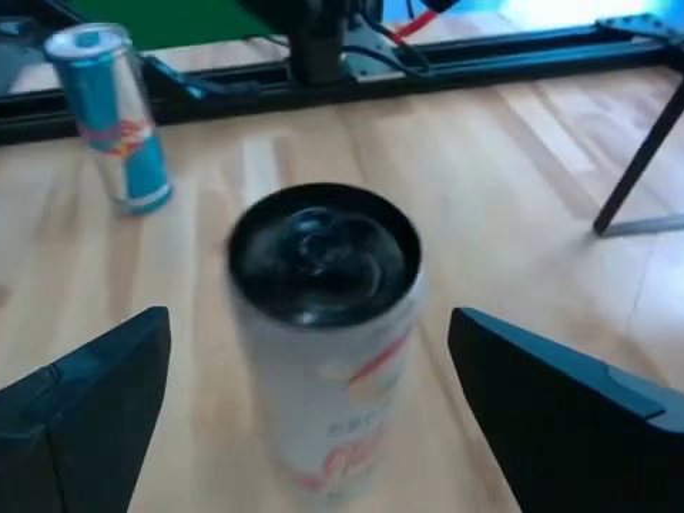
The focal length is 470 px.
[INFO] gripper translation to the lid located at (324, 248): right: 0.1 inches, up: 0.5 inches, forward: 1.0 inches
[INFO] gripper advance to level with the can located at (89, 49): 8.8 inches
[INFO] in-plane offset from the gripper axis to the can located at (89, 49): left: 5.2 inches, up: 3.0 inches
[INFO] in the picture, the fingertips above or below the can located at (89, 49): below
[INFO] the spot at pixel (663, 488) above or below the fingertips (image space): below
